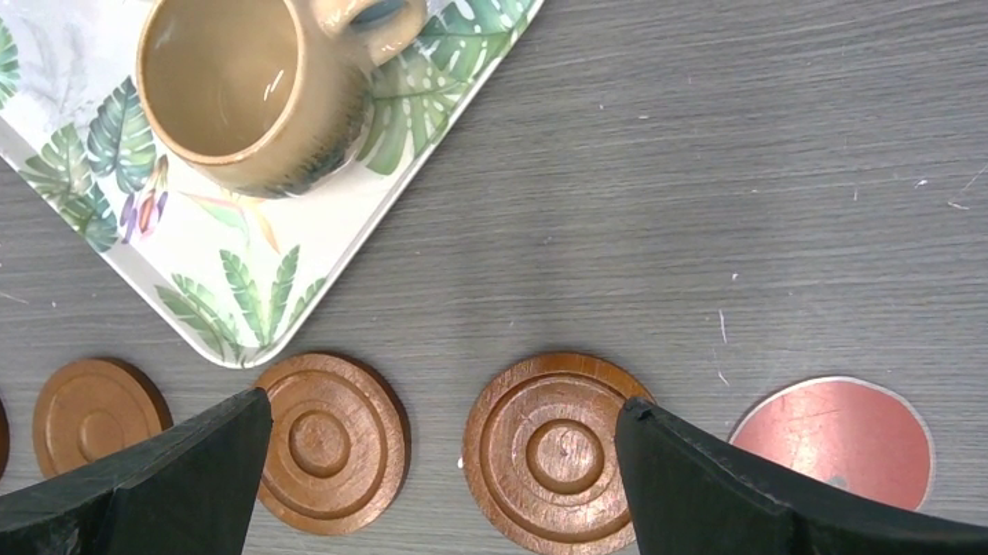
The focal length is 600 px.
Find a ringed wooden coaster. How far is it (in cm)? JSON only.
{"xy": [541, 468], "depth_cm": 31.8}
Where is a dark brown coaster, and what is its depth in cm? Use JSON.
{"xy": [339, 446], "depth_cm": 35.1}
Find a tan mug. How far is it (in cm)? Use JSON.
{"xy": [253, 65], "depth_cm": 31.2}
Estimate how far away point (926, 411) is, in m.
0.272
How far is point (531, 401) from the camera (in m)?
0.314
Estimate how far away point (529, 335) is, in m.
0.321
